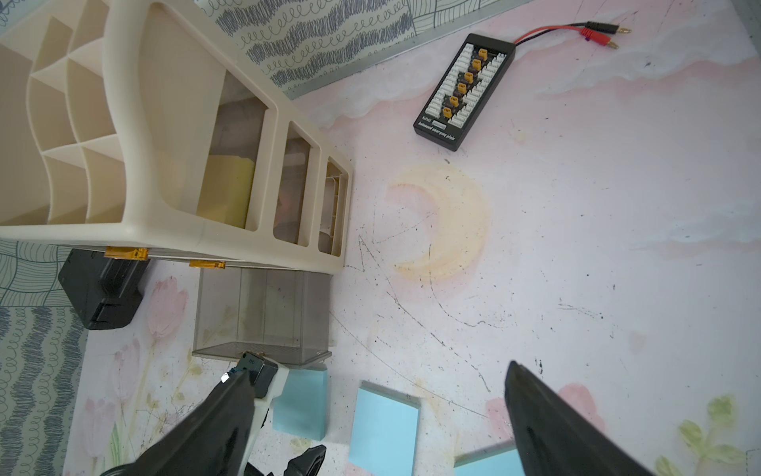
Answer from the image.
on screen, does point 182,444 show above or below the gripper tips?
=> In the picture, point 182,444 is below the gripper tips.
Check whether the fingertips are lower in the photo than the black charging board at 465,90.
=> Yes.
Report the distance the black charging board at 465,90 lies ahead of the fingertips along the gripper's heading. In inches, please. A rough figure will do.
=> Around 13 inches forward.
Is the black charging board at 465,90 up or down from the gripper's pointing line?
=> Move the gripper up.
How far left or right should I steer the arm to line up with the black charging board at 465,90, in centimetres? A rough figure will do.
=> Approximately 11 centimetres right.
